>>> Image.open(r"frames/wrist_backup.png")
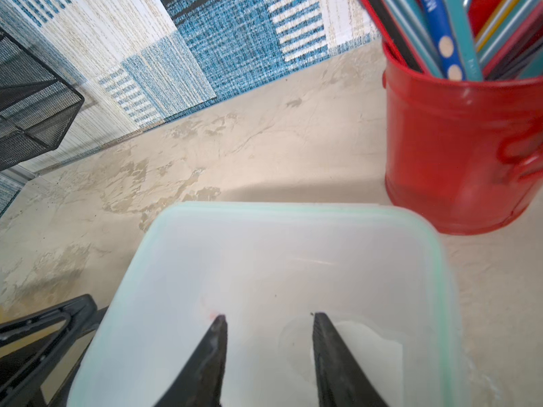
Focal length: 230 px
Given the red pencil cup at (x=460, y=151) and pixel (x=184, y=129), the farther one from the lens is pixel (x=184, y=129).
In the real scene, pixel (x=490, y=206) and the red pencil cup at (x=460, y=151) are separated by 0.052 m, point to point.
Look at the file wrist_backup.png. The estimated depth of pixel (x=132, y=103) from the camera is 0.458 m.
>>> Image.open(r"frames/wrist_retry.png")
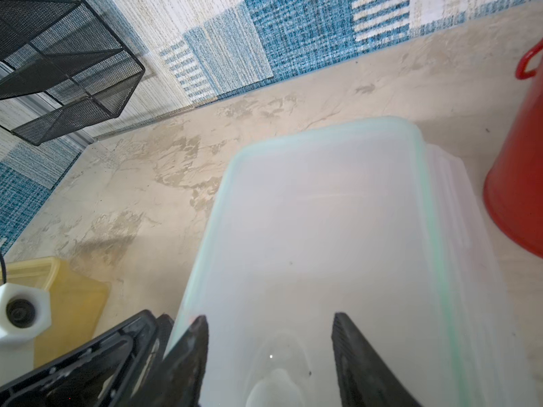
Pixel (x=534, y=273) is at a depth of 0.139 m.
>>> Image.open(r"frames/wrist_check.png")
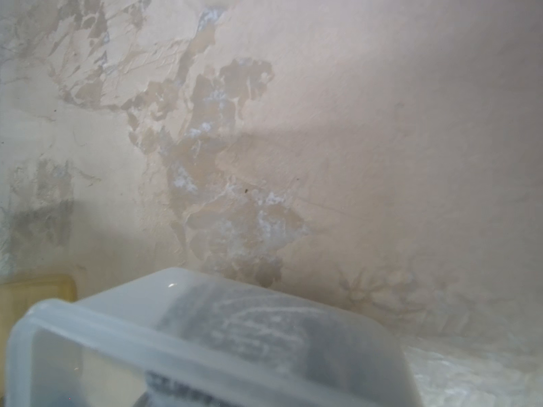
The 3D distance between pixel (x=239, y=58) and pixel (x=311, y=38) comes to 0.047 m.
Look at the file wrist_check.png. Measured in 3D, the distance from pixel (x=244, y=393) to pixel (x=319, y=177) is 0.092 m.
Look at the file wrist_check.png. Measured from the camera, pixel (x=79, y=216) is 0.218 m away.
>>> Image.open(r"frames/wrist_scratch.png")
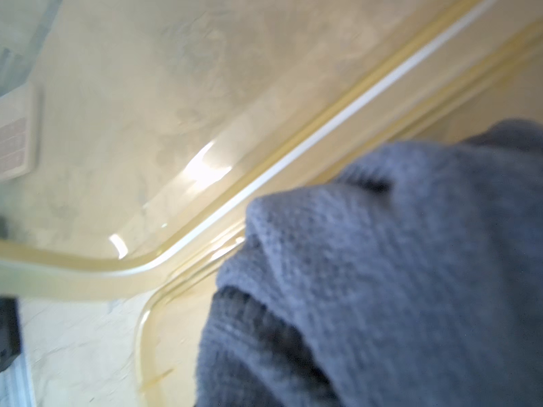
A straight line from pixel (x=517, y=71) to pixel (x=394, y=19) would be 0.058 m long.
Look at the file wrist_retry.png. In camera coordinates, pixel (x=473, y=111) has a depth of 0.209 m.
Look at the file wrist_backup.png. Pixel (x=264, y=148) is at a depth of 0.294 m.
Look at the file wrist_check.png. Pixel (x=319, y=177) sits 0.123 m from the camera.
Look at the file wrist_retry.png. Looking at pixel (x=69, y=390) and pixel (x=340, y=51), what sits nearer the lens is pixel (x=69, y=390).
